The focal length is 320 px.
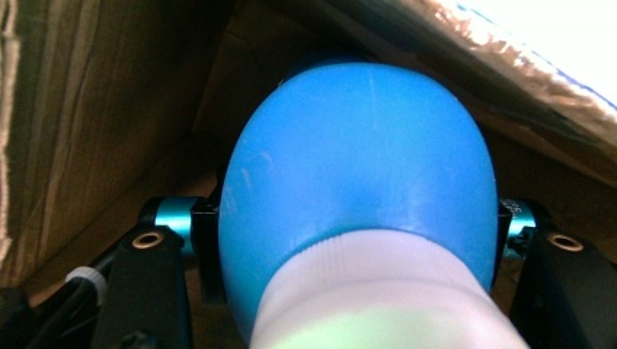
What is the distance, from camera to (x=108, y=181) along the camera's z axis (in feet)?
0.334

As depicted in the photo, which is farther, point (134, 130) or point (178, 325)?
point (134, 130)

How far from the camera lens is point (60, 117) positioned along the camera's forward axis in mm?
63

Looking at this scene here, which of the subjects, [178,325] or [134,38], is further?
[134,38]

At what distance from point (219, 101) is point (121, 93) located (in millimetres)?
123

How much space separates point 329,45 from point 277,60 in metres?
0.034

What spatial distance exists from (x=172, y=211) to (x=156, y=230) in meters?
0.011

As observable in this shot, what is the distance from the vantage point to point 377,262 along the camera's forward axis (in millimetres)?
59

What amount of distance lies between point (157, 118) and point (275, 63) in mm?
93

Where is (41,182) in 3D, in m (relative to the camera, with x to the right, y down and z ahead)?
(-0.056, 0.002, 0.066)

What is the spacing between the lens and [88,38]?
61mm

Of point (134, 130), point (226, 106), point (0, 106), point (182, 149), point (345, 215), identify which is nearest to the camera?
point (0, 106)

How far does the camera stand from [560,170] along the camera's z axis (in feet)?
0.742

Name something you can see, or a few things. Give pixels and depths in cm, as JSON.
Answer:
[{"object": "blue-and-white bottle", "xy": [360, 197], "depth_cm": 7.1}]

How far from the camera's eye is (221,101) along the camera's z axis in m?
0.207

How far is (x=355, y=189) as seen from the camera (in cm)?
7.1

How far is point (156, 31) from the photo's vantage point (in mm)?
93

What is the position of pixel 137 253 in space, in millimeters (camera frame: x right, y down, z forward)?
(-42, 19, 77)
